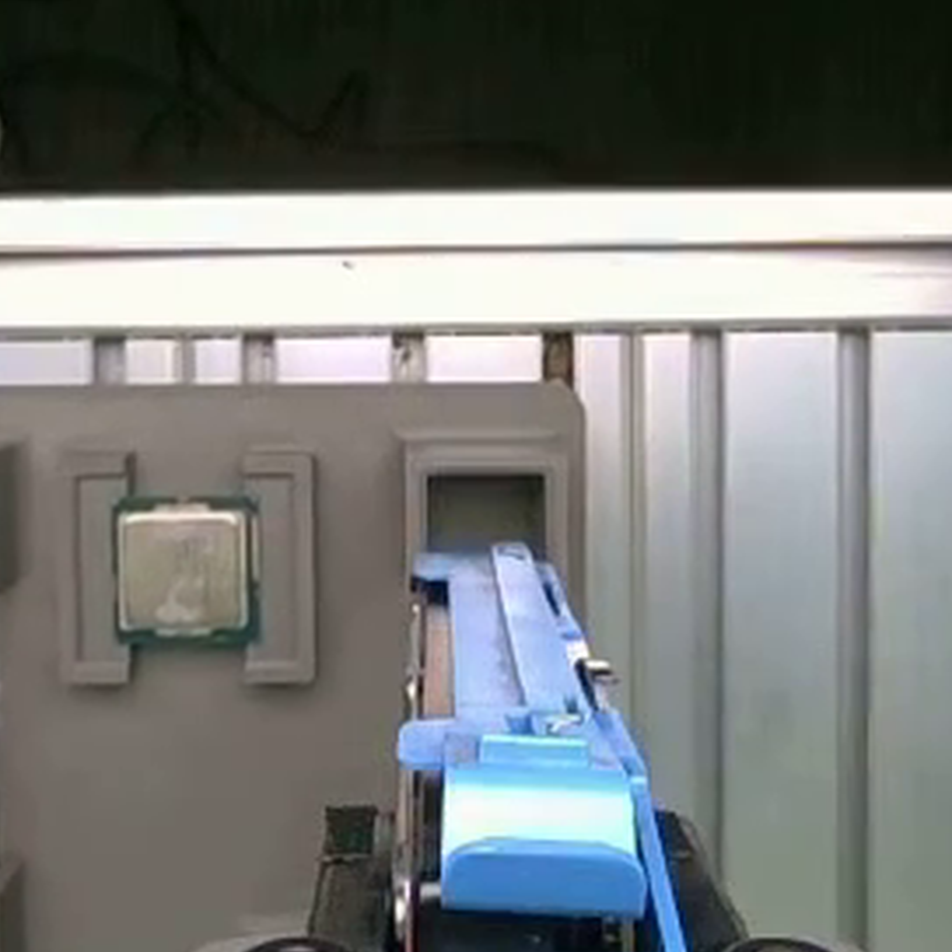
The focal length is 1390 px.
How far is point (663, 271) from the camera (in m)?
0.373
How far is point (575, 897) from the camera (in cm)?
12.4
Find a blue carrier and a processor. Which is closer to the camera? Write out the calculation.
Blue carrier: pixel (544, 866), depth ≈ 12.4 cm
Processor: pixel (183, 572), depth ≈ 35.2 cm
Depths: 12.4 < 35.2
Answer: blue carrier
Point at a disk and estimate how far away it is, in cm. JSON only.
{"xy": [516, 656], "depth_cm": 18.3}
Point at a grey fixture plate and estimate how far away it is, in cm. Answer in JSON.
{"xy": [351, 446], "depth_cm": 36.3}
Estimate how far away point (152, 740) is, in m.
0.364
